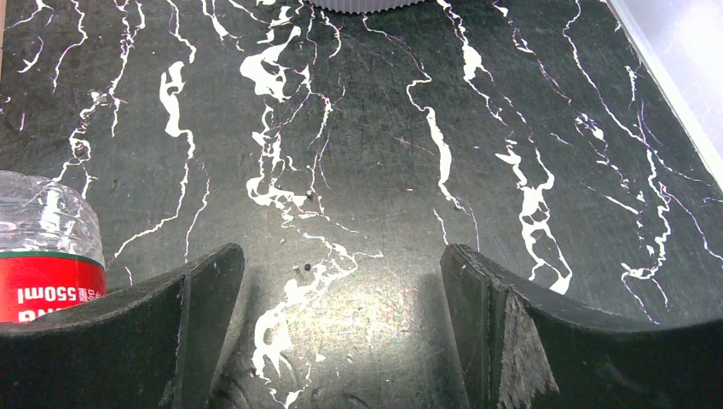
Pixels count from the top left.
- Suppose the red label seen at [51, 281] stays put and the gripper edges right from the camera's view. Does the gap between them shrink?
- No.
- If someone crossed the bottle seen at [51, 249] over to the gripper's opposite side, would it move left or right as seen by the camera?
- Right.
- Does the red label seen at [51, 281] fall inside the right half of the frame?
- No.
